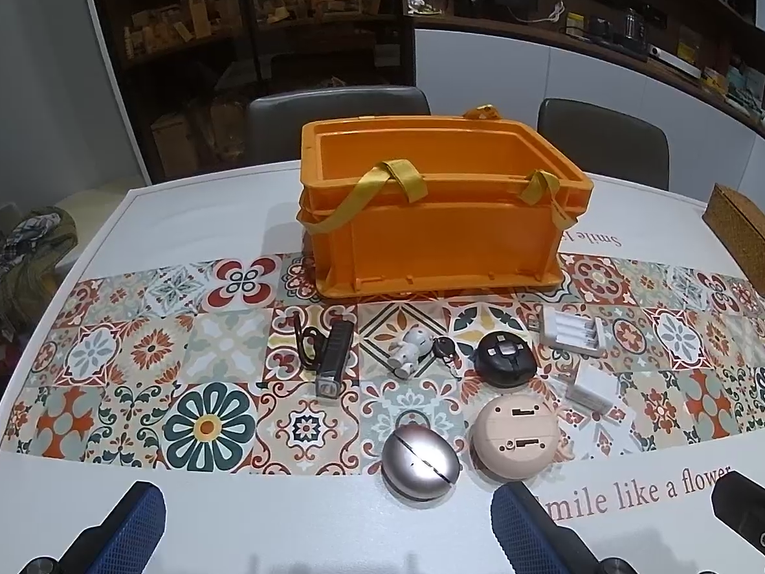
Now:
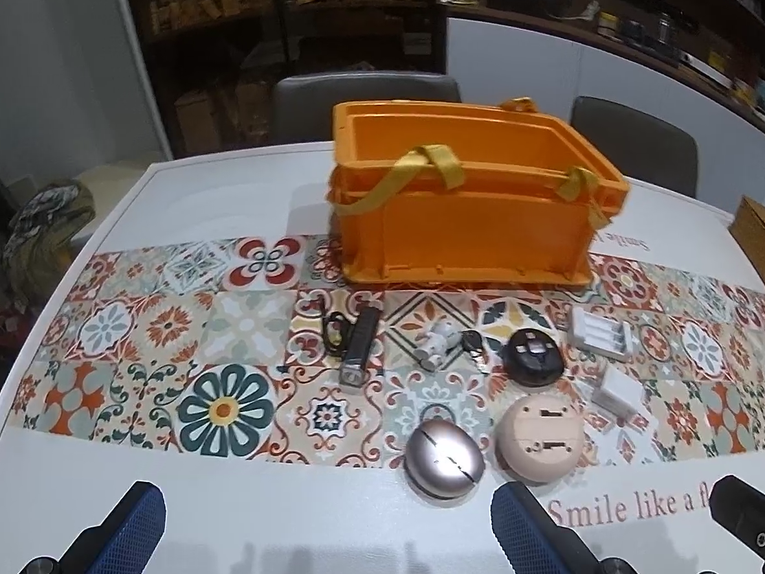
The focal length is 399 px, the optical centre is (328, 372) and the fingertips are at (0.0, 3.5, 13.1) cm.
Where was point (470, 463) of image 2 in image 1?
[446, 465]
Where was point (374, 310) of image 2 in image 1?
[347, 323]
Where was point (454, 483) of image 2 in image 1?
[430, 485]
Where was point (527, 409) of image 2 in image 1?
[499, 409]
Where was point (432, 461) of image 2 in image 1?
[408, 465]
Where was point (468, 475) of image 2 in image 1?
[444, 476]
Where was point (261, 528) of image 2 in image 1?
[253, 540]
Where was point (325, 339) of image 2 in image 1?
[301, 354]
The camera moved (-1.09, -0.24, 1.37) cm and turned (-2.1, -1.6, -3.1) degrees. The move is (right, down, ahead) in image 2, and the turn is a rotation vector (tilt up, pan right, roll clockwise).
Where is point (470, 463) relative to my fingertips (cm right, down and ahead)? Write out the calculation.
Match in image 1: (446, 465)
Lens distortion: too large to triangulate
Estimated depth ≈ 27.0 cm
Right of the camera ≈ 10.3 cm
Down from the camera ≈ 6.5 cm
Offset = (right, down, depth) - fingertips = (10.3, 6.5, 27.0) - (0.0, 3.5, 13.1) = (10.3, 3.0, 13.9) cm
If I closed now, would that point be between the fingertips? no
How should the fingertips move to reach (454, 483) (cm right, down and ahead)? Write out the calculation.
Match in image 1: (430, 485)
Lens distortion: too large to triangulate
Estimated depth ≈ 26.6 cm
Right of the camera ≈ 9.0 cm
Down from the camera ≈ 7.9 cm
Offset = (right, down, depth) - fingertips = (9.0, 7.9, 26.6) - (0.0, 3.5, 13.1) = (9.0, 4.4, 13.5) cm
If I closed now, would that point be between the fingertips? no
